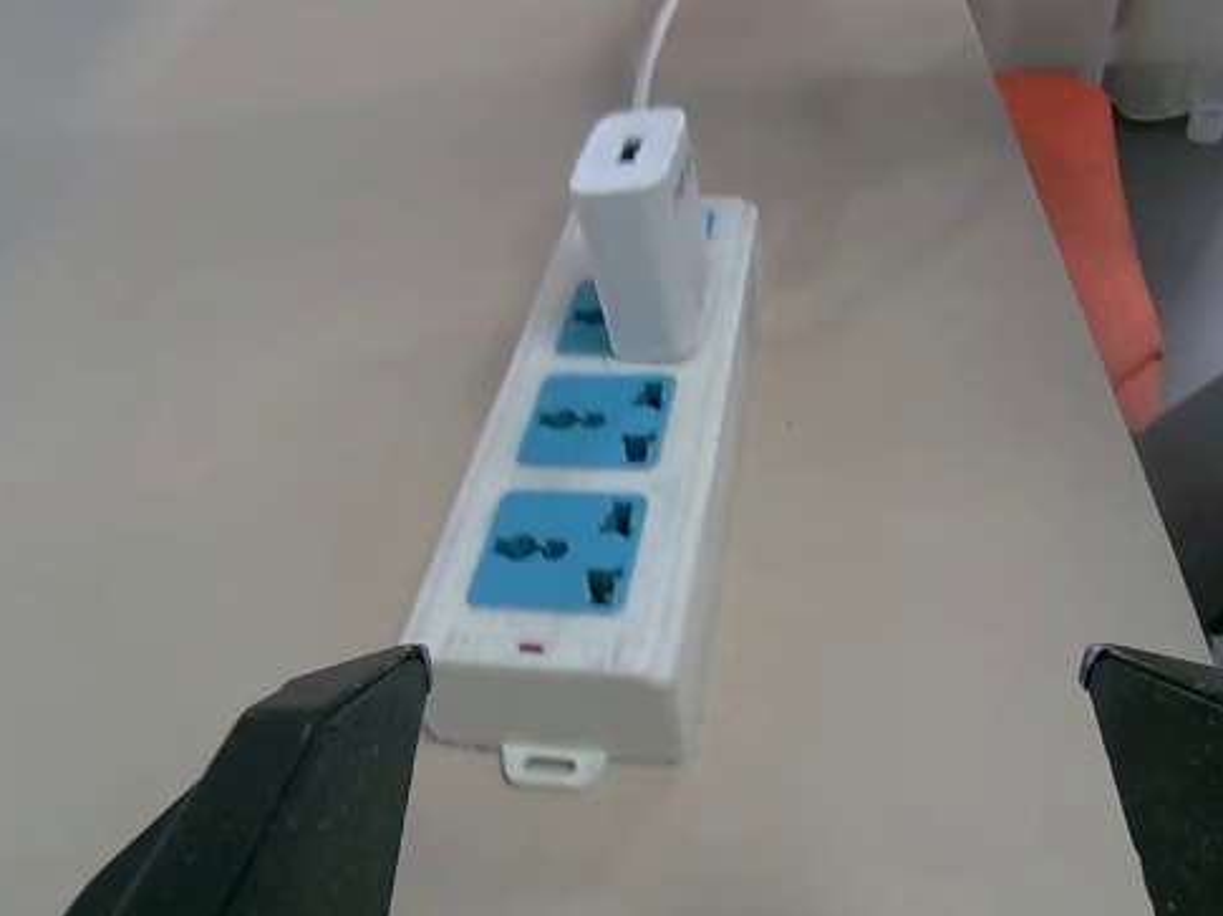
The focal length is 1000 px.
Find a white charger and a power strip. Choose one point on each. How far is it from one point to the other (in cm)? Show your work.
White charger: pixel (636, 187), depth: about 21.3 cm
Power strip: pixel (563, 614), depth: about 20.0 cm
Offset in the image plane: about 9.3 cm
Depth offset = 21.3 - 20.0 = 1.3 cm
Total distance = sqrt(offset in the image plane^2 + depth offset^2) = sqrt(9.3^2 + 1.3^2) = 9.4 cm
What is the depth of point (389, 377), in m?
0.29
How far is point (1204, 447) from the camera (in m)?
0.43
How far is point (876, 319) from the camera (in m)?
0.29
